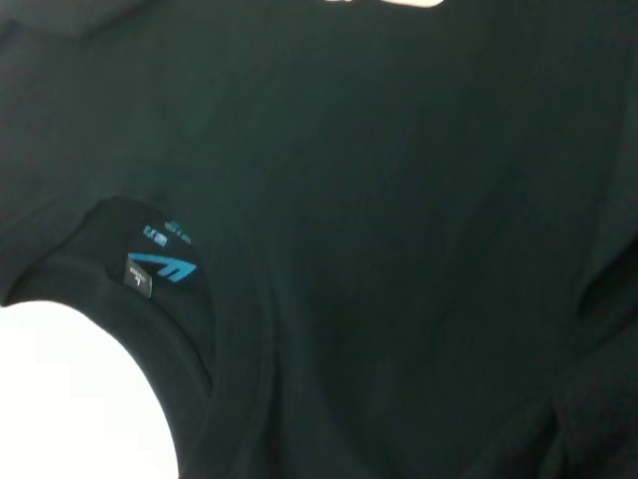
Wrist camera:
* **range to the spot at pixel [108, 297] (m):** 0.310
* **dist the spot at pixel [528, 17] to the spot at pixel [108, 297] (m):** 0.217
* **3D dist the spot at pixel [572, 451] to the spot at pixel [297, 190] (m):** 0.140
